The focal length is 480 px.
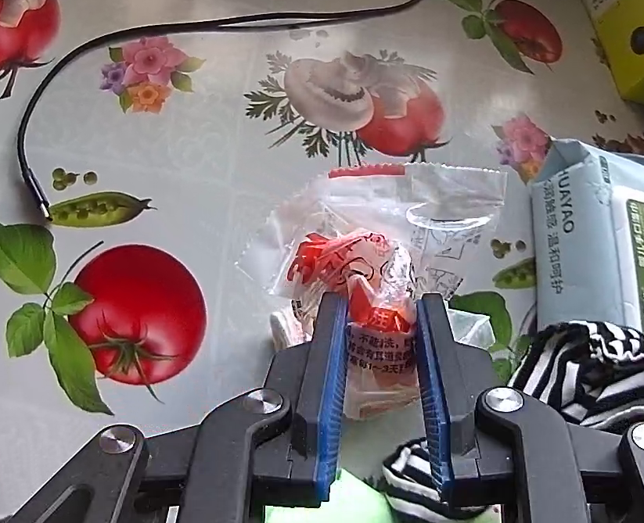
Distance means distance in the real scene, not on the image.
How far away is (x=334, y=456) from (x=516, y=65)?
33.0cm

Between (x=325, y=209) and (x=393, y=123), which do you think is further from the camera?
(x=393, y=123)

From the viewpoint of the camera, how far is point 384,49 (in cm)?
29.1

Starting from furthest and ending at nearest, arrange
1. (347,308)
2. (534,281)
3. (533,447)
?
(534,281), (347,308), (533,447)

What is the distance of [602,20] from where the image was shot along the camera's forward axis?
0.348 metres

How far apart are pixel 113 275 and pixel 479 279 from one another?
0.196 metres

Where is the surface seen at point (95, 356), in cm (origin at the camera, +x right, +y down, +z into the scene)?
(-10.9, 4.8, 21.0)

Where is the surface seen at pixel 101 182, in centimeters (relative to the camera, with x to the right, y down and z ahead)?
(-11.5, -3.7, 22.9)

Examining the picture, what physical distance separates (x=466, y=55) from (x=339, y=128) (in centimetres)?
12.3

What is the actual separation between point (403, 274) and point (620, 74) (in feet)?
1.193

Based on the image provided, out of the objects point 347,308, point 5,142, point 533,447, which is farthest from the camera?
point 5,142

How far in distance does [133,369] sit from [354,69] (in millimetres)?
214

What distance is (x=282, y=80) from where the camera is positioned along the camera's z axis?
267 millimetres

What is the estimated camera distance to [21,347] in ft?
0.660

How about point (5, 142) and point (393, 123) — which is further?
point (393, 123)

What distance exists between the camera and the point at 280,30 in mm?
275

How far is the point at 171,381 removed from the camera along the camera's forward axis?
0.217 meters

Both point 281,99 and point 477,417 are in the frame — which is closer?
point 477,417

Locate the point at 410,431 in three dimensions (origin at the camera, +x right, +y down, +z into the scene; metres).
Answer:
(0.043, 0.089, 0.235)

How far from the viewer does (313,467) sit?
0.076 m

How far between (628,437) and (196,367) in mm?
191

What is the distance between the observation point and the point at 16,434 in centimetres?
19.1

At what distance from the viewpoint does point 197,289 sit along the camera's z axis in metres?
0.229
